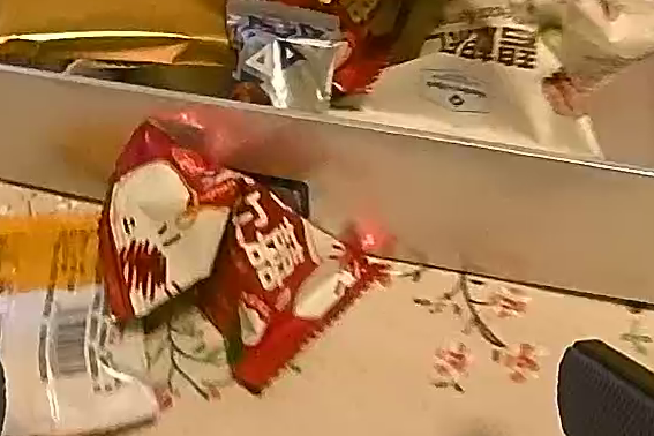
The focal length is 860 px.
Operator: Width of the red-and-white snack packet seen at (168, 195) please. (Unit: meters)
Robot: roughly 0.029 m
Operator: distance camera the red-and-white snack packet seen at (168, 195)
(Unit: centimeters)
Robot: roughly 19.7 cm
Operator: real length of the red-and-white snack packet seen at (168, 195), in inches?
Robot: roughly 1.8 in
